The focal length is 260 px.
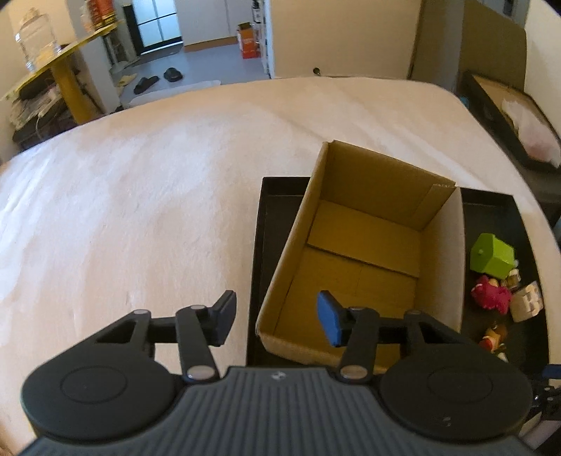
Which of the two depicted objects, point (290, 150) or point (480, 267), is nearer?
point (480, 267)

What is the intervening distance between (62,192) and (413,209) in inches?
25.08

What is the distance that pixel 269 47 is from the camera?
1303 mm

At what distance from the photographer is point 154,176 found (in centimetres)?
40.5

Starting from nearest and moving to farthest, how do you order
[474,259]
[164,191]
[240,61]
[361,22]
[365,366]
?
[365,366] → [474,259] → [164,191] → [361,22] → [240,61]

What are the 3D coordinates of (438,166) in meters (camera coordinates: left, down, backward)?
(-0.290, -0.120, -0.394)

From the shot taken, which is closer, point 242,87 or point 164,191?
point 164,191

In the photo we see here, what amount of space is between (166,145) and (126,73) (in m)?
2.548

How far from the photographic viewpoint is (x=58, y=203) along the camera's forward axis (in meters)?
0.395

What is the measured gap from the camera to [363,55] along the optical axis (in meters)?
1.308

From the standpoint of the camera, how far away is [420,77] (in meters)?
1.312

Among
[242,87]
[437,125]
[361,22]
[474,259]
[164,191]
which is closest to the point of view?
[474,259]

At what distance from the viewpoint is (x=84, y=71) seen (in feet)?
3.334

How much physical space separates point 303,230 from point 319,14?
1.502 meters

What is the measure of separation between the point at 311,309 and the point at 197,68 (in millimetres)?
2241

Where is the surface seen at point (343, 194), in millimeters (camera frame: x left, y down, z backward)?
(-79, -47, -304)

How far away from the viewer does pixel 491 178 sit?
0.373 metres

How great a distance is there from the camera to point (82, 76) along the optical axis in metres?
1.032

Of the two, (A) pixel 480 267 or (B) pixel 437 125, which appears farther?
(B) pixel 437 125

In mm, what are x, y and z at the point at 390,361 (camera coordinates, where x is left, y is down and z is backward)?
(-110, 125, -214)

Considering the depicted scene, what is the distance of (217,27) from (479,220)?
108.33 inches

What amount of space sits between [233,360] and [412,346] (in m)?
0.214

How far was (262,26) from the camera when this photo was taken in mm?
1306
